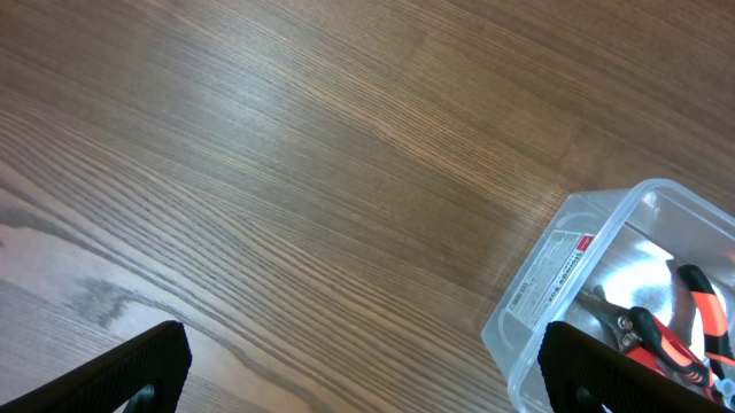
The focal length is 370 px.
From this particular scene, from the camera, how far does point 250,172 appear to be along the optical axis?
0.333 meters

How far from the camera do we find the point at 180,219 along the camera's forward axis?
1.095 feet

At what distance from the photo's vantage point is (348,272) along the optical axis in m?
0.339

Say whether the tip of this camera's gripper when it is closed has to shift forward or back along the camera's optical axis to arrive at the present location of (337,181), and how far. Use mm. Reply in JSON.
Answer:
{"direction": "forward", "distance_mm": 240}

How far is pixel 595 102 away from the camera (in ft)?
1.103

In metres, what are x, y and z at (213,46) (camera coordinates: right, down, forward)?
(-0.137, -0.142, 0.326)

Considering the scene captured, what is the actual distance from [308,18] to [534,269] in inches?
11.44

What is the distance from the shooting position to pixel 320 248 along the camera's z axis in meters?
0.338

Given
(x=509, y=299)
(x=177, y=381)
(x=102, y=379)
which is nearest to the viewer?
(x=102, y=379)

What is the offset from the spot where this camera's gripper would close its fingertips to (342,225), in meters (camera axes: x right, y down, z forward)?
(-0.022, -0.018, 0.242)

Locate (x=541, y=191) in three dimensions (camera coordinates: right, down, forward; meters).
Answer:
(0.158, -0.015, 0.340)

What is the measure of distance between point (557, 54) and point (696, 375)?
30.6 cm

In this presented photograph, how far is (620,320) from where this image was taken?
1.130 ft

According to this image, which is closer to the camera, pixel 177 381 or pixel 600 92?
pixel 177 381

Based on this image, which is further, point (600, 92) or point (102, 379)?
point (600, 92)

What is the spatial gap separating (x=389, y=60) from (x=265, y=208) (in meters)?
0.172

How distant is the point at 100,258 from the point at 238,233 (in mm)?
127

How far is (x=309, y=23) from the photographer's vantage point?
1.073ft

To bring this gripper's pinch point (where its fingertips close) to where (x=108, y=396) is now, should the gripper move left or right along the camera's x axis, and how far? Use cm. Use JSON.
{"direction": "left", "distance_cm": 4.6}

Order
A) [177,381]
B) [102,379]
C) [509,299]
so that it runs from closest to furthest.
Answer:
1. [102,379]
2. [177,381]
3. [509,299]

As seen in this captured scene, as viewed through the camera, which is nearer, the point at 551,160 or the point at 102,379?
the point at 102,379

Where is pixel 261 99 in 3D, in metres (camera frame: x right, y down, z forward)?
(-0.095, -0.096, 0.330)

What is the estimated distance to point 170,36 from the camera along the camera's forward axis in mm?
325

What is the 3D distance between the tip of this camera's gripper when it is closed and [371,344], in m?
0.265

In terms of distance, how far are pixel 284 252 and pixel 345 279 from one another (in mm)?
60

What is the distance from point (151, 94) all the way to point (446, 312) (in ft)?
1.082

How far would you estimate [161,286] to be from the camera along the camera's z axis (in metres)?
0.337
